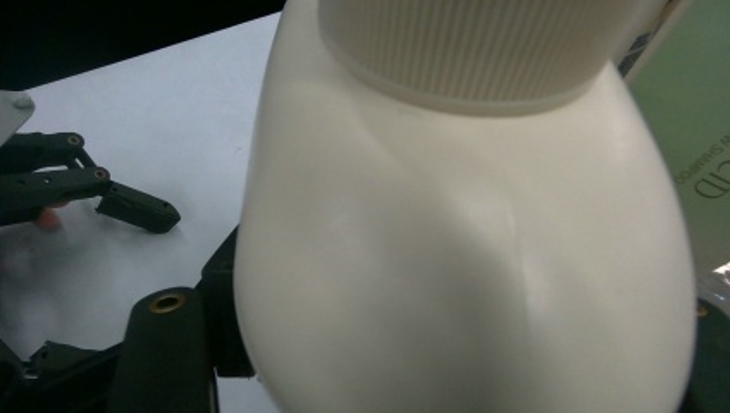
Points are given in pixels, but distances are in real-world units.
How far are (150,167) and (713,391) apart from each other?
29.7cm

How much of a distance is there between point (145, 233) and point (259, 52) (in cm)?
19.7

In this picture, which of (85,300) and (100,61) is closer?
(85,300)

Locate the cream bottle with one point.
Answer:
(465, 224)

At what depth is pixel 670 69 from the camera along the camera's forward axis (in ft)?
0.40

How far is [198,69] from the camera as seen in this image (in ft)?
1.07

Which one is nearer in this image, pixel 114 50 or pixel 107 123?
pixel 107 123

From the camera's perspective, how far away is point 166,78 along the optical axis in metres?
0.32

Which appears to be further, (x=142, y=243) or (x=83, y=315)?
(x=142, y=243)

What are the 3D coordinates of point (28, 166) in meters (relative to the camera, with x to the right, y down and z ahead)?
(-0.169, -0.021, 0.187)

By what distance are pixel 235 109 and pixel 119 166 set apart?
0.306ft

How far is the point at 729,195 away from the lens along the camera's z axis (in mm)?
119

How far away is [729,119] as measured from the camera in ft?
0.36

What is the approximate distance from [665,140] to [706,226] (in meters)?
0.04

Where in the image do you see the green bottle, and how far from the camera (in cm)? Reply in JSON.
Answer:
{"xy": [701, 129], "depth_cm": 11.6}

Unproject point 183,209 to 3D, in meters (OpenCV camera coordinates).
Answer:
(-0.120, 0.001, 0.248)

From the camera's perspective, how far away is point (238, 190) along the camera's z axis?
10.15 inches

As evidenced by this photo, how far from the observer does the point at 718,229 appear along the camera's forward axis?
0.426 ft

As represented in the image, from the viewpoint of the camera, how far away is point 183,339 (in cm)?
6.6
